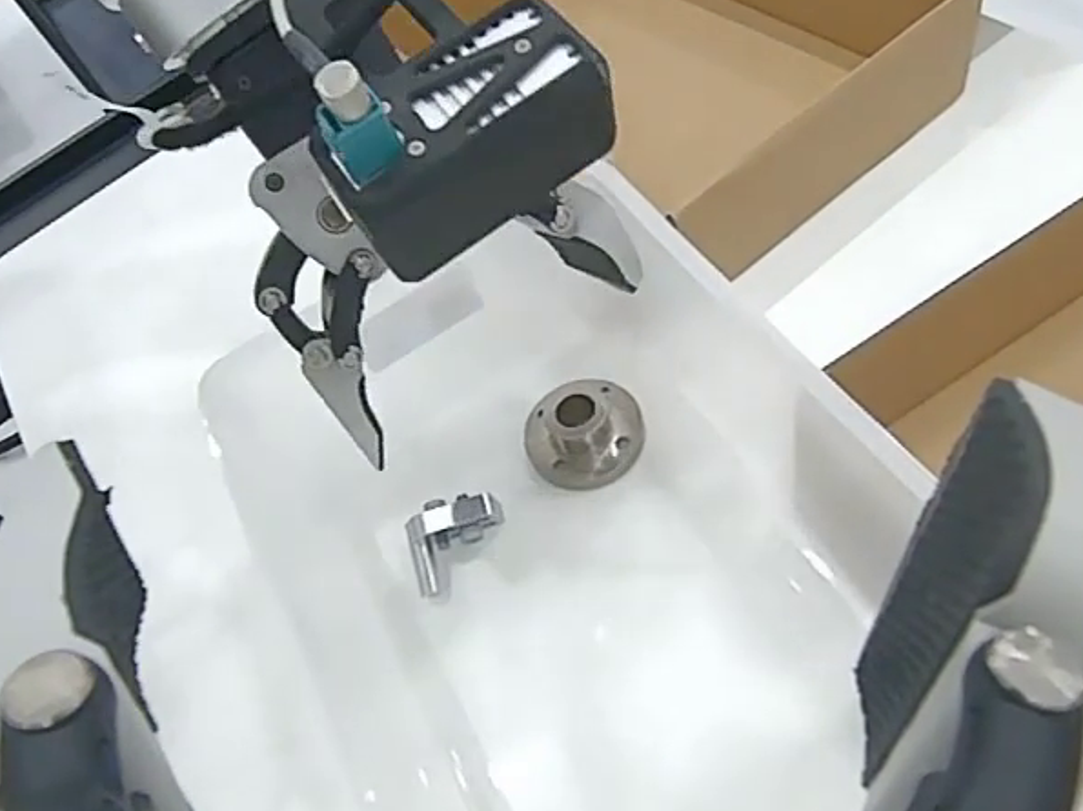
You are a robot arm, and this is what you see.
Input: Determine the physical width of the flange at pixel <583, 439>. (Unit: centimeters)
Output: ~5.5cm
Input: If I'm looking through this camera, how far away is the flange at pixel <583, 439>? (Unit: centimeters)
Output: ~38.3cm
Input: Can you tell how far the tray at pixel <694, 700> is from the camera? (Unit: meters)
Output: ~0.325m
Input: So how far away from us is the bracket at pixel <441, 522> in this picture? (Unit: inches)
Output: ~14.8in
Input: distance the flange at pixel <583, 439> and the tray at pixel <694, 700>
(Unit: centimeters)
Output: ~11.5cm
